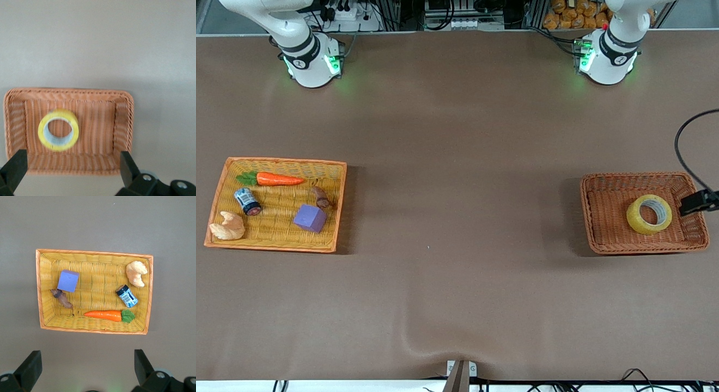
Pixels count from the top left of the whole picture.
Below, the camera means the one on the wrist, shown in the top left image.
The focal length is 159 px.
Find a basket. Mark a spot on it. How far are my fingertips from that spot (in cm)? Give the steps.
Where the fingertips would meet: at (74, 159), depth: about 16.4 cm
Basket: at (74, 92), depth: about 41.7 cm
Ahead = object depth - fingertip depth = 41.7 - 16.4 = 25.3 cm
Right of the fingertips: about -1.4 cm
Down from the fingertips: about -8.2 cm
Total distance = sqrt(ahead^2 + right^2 + down^2) = sqrt(25.3^2 + (-1.4)^2 + (-8.2)^2) = 26.6 cm
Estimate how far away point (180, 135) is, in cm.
50.7
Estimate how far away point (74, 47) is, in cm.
45.5
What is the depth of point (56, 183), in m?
0.517
